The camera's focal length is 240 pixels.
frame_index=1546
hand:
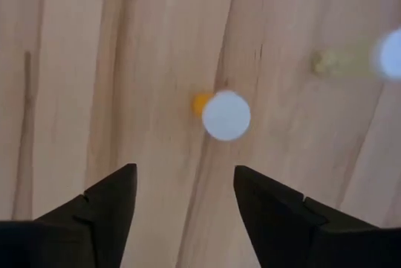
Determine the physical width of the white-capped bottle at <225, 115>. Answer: 2.8 cm
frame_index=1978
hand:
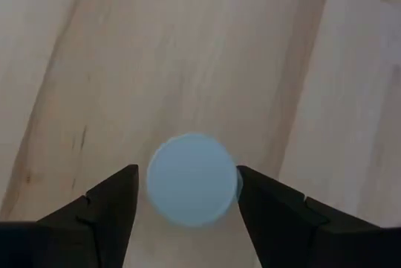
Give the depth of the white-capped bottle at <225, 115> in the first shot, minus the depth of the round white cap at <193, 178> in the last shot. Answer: 6.1 cm
